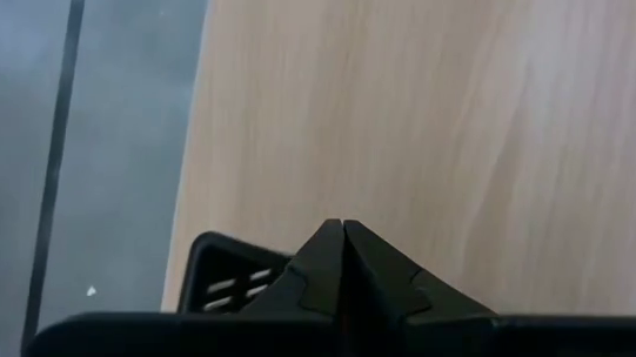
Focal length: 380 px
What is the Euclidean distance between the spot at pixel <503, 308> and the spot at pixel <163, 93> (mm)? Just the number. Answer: 1308
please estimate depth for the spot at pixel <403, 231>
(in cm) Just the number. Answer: 16
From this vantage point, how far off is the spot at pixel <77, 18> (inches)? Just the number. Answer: 55
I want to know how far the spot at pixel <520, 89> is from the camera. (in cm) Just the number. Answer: 14
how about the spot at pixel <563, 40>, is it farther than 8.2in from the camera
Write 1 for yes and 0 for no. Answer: 0
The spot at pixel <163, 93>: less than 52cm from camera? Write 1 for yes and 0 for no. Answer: 0
